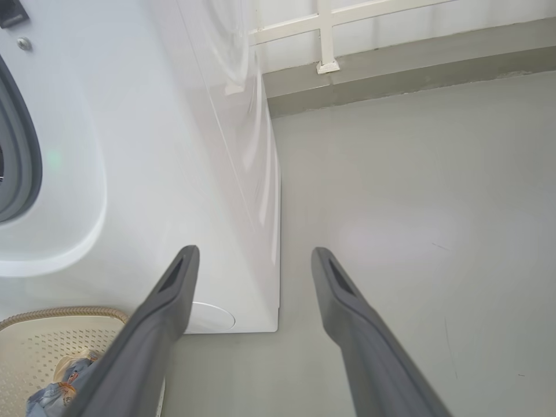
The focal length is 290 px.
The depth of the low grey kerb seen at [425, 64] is 34.6 inches.
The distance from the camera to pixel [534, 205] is 21.1 inches.
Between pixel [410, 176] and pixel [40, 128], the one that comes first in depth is pixel [40, 128].
